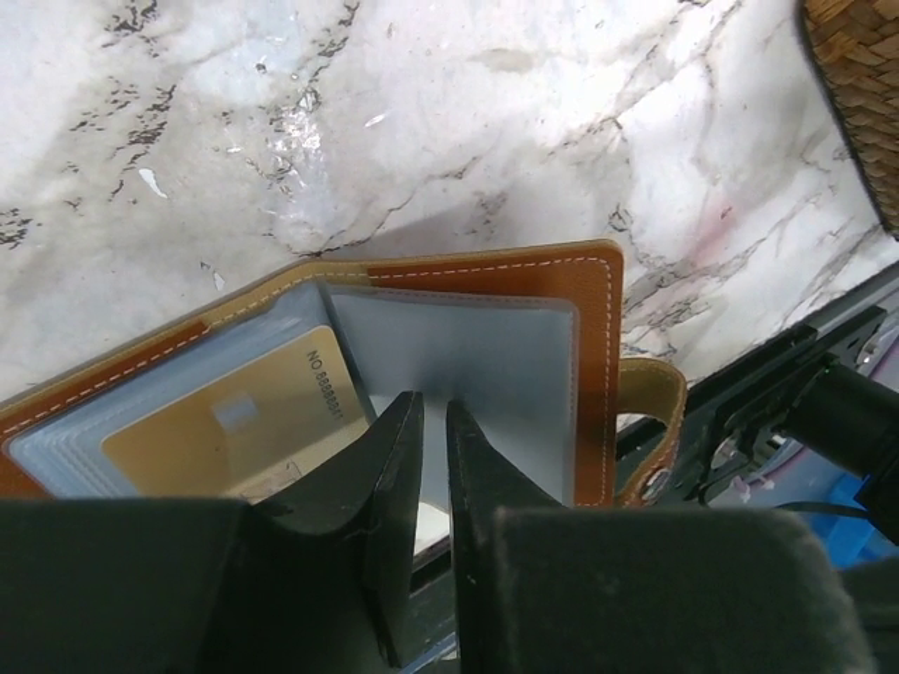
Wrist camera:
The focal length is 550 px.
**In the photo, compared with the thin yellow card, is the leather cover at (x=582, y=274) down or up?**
up

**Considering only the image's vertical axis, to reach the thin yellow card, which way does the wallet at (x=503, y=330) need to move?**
down

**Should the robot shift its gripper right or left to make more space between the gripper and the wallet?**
left

